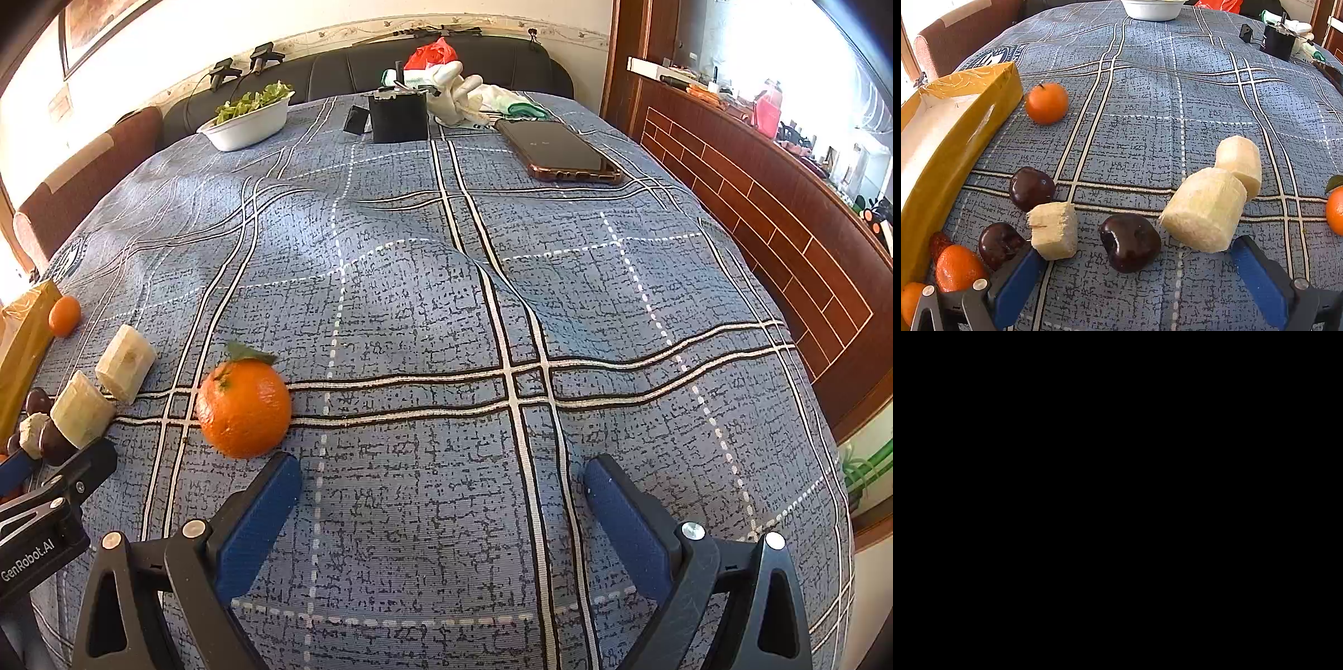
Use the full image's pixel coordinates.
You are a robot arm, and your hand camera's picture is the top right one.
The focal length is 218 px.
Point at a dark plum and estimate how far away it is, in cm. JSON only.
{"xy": [1130, 241], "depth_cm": 9.5}
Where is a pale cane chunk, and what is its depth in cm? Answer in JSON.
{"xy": [1204, 215], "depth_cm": 9.2}
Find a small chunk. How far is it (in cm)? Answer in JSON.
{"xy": [1053, 231], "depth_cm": 9.2}
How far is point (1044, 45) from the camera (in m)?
0.266
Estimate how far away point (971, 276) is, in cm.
7.5
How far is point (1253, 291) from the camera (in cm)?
7.6
